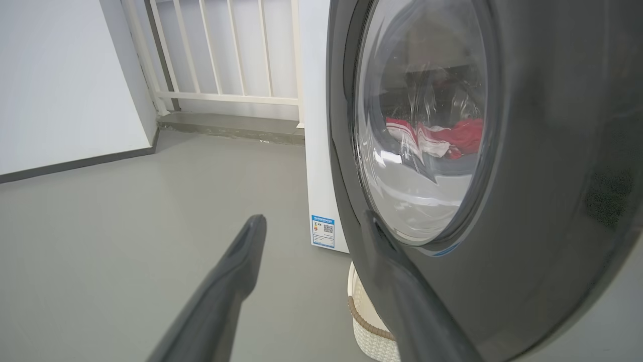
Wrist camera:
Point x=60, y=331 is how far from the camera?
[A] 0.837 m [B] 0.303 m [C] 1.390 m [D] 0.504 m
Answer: [D] 0.504 m
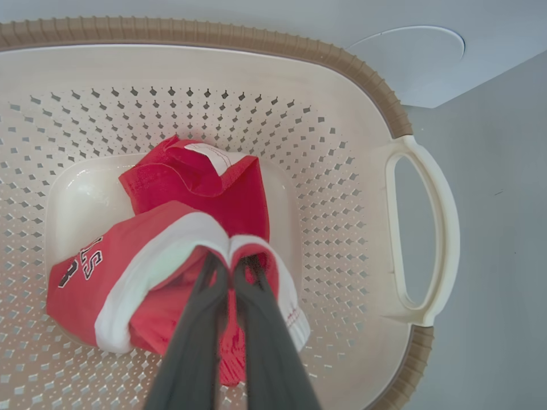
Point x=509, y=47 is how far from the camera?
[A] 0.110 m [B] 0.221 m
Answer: [B] 0.221 m
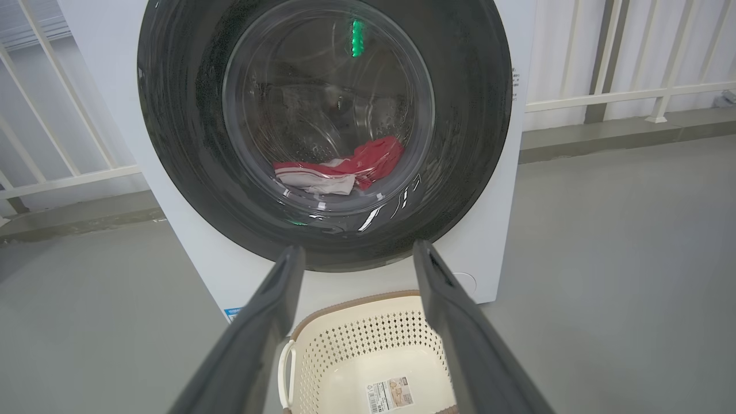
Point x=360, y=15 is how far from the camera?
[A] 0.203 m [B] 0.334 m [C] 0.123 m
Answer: [B] 0.334 m
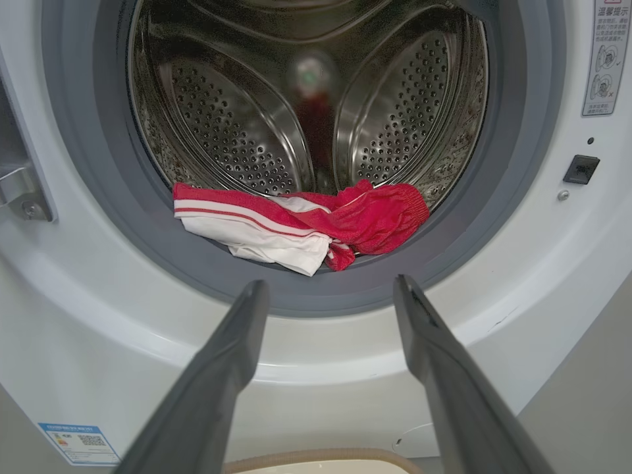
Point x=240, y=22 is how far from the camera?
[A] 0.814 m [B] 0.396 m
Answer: [B] 0.396 m
